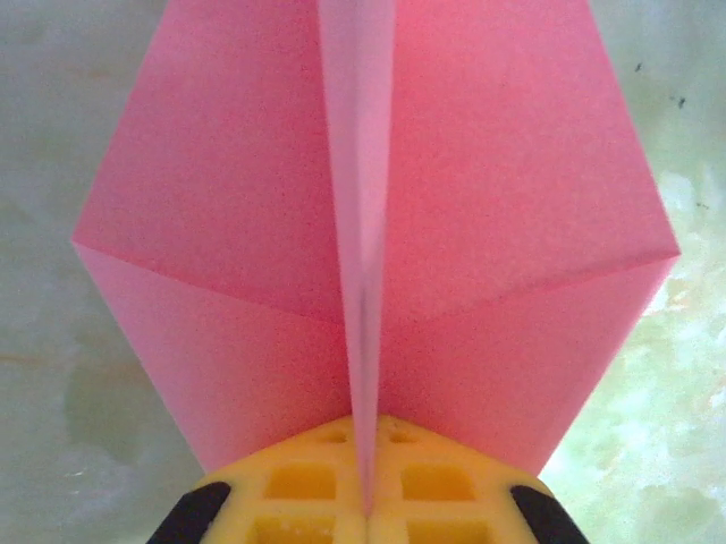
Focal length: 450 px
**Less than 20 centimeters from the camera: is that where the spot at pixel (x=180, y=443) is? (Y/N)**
Y.

